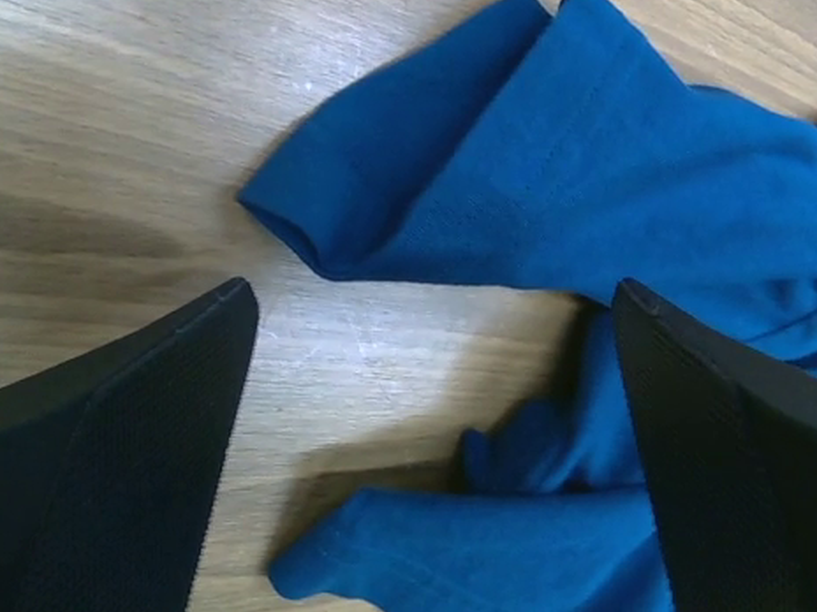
**How far am I from the sleeve at (419, 164), measured at the fingertips? A rough figure will do. Spell it out.**
four centimetres

